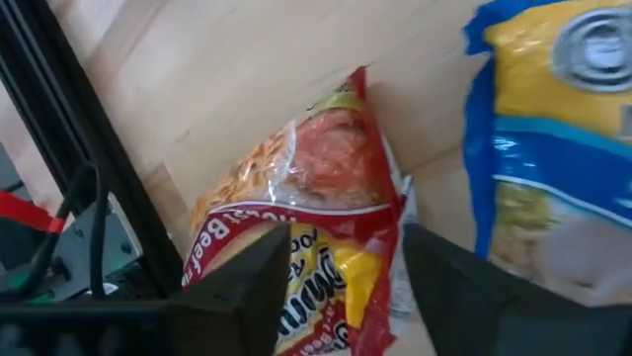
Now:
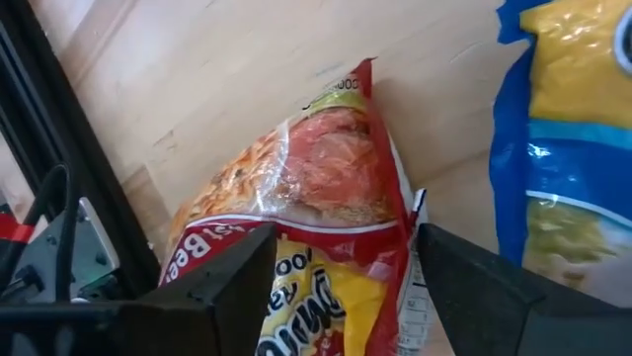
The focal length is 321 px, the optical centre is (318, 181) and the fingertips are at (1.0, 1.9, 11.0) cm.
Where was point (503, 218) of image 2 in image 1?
[476, 198]
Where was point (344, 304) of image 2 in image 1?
[345, 276]
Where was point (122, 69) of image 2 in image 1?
[142, 76]
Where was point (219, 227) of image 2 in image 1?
[237, 212]
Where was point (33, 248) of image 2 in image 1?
[62, 241]
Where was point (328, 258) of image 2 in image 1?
[331, 236]
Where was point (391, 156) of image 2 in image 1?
[383, 149]
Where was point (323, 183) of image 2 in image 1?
[326, 173]
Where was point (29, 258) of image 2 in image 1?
[59, 251]
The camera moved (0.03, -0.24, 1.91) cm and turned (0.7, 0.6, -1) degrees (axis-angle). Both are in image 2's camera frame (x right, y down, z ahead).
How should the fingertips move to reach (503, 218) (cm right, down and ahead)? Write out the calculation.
In image 1: (476, 198)
Lens distortion: small
Corrected for the turn = (476, 198) rotated by (-0.7, -0.6, 1) degrees = (472, 205)
Disparity in x = 472 - 503 = -31 px
Pixels from centre = 472 - 318 = 154 px
Depth = (focal length * move right - pixels from centre * move ahead) / disparity = (321 * 0.03 - 154 * 1.91) / (-31) = (9.63 - 294.14) / (-31) = -284.51 / (-31) = 9.2 cm
Right of the camera = (x - centre x) * depth / focal length = (503 - 318) * 9.2 / 321 = 5.3 cm
Down from the camera = (y - centre y) * depth / focal length = (218 - 181) * 9.2 / 321 = 1.1 cm
From the fingertips = (right, down, depth) - fingertips = (5.3, 1.1, 9.2) - (1.0, 1.9, 11.0) = (4.3, -0.8, -1.8) cm
Is that point where the fingertips would close? maybe
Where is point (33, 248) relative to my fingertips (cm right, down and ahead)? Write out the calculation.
In image 1: (62, 241)
Lens distortion: small
Corrected for the turn = (62, 241) rotated by (-0.7, -0.6, 1) degrees = (55, 241)
Disparity in x = 55 - 33 = 22 px
Pixels from centre = 55 - 318 = -263 px
Depth = (focal length * move right - pixels from centre * move ahead) / disparity = (321 * 0.03 - (-263) * 1.91) / 22 = (9.63 - (-502.33)) / 22 = 511.96 / 22 = 23.3 cm
Right of the camera: about -21.0 cm
Down from the camera: about 5.0 cm
From the fingertips = (right, down, depth) - fingertips = (-21.0, 5.0, 23.3) - (1.0, 1.9, 11.0) = (-22.0, 3.1, 12.3) cm
Is that point where the fingertips would close? no
